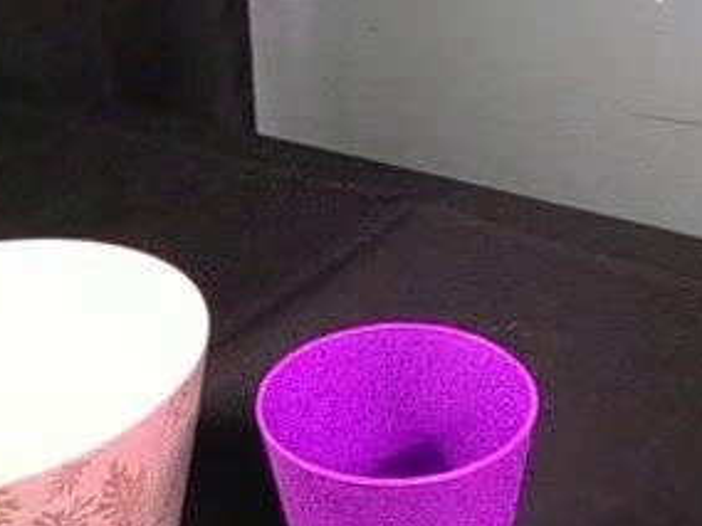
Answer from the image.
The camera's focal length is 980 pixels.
Now find how far point 441,339 is from point 693,445. (Unit: m)
Answer:
Around 0.137 meters.
What distance separates point 231,492 from the camera (m)?
Answer:
Around 0.315 meters.
what is distance of point 693,445 to the camera
(Unit: m)
Answer:
Around 0.330 meters.
Pick the nearer of point 453,43 and point 206,223.
Answer:
Point 206,223.
